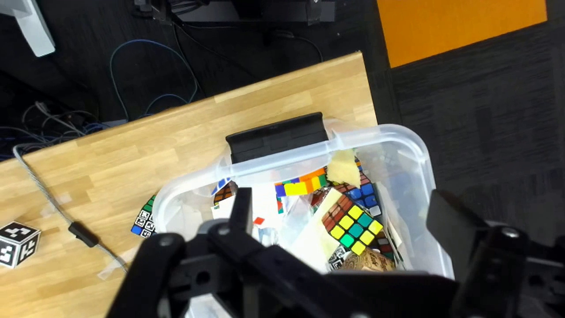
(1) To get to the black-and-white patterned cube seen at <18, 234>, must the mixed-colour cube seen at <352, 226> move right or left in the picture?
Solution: left
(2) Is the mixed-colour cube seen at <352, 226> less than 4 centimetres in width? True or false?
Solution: False
